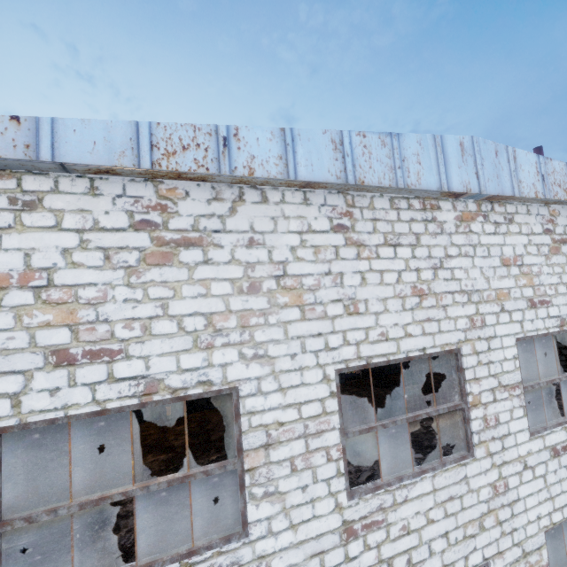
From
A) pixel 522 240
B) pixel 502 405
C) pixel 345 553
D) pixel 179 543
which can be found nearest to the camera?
pixel 345 553

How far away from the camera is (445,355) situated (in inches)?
687

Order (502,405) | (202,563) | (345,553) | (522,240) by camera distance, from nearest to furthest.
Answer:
(202,563) < (345,553) < (502,405) < (522,240)

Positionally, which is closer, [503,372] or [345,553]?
[345,553]

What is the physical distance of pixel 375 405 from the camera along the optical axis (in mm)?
11578

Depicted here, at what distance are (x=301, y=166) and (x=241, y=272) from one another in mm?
1967

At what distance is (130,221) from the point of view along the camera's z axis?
13.0ft

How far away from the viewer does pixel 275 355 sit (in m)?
4.43

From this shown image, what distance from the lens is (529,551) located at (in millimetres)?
5715

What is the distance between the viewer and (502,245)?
21.0 ft

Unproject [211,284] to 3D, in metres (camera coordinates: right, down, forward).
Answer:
(-1.07, 0.02, 4.22)

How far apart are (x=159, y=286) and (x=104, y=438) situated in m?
9.73

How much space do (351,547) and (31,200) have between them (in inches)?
269

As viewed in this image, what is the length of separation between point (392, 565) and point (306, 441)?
8.64 ft

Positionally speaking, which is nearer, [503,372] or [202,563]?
[202,563]

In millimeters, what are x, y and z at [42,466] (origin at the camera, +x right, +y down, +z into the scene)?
(-5111, 3887, 6023)

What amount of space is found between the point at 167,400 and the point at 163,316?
1.15 m

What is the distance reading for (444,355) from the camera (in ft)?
57.2

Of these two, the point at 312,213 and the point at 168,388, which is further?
the point at 312,213

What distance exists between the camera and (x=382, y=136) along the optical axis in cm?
520

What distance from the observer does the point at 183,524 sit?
5.86 m

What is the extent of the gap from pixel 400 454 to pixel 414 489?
299 cm

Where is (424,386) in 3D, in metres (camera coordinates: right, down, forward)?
(6.68, 4.88, 13.41)
